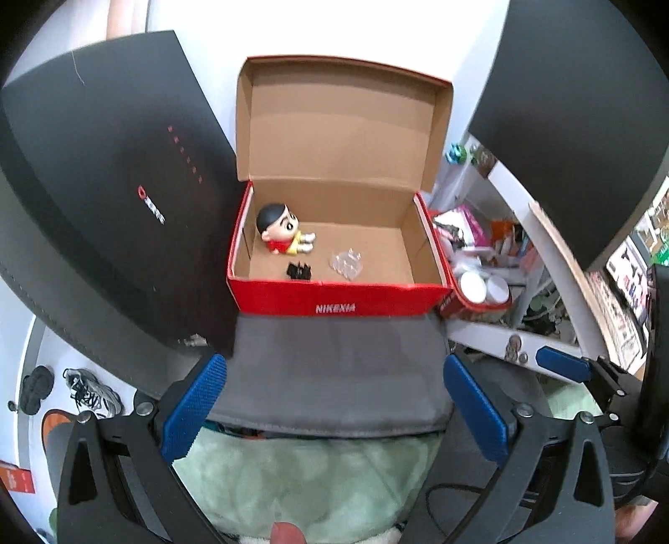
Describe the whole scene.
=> An open red box with a brown cardboard interior sits on a dark grey surface, holding a cartoon boy figurine, a small black clip and a clear, transparent object. A gripper with blue pads reaches in from the bottom, with a pale green cloth visible between its fingers. Shoes lie on the floor at the left, and a cluttered white shelf stands at the right.
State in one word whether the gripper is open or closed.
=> Open
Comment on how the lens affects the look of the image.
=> The wide-angle lens visibly bends and stretches things toward the edges of the image.
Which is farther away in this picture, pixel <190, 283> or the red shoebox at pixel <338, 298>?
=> the red shoebox at pixel <338, 298>
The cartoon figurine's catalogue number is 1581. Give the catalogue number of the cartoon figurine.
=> Catalogue number 1581
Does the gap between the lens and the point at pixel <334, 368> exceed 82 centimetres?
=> no
